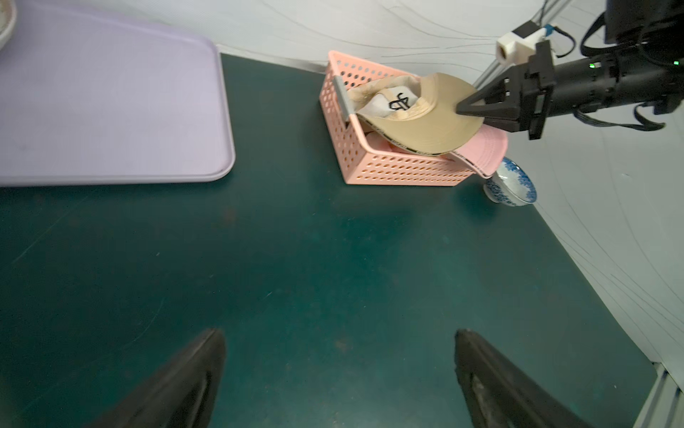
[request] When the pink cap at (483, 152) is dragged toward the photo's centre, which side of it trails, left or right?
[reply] right
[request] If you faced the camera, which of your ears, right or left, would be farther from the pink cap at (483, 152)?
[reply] right
